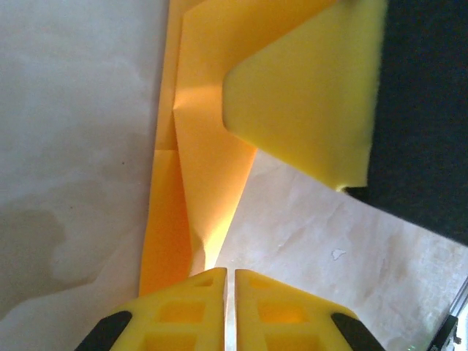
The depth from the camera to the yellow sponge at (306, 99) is 5.3 centimeters.
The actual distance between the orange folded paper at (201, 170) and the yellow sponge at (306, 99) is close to 5.1 centimeters.
